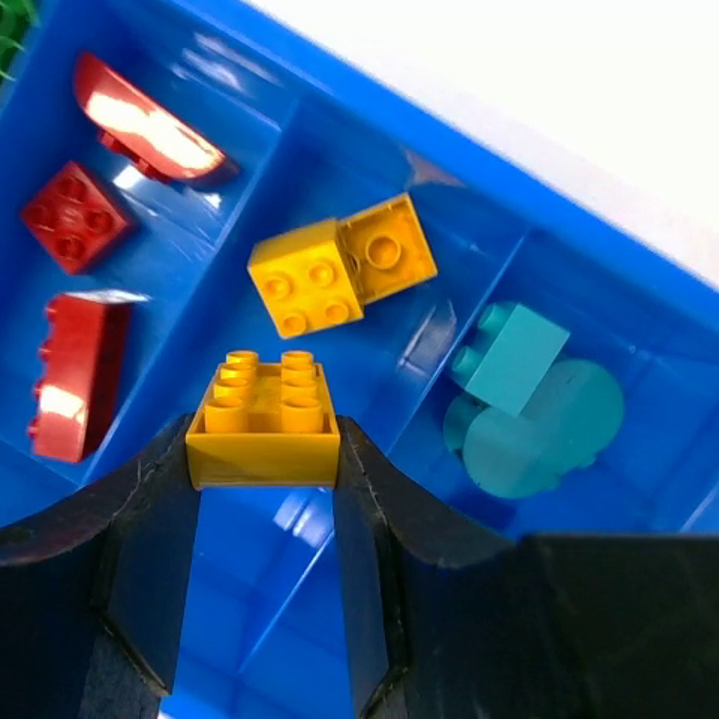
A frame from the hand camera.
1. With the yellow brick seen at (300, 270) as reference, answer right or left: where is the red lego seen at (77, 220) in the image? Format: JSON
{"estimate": "left"}
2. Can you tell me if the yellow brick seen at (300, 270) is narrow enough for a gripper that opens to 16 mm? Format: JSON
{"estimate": false}
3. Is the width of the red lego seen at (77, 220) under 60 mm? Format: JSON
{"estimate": true}
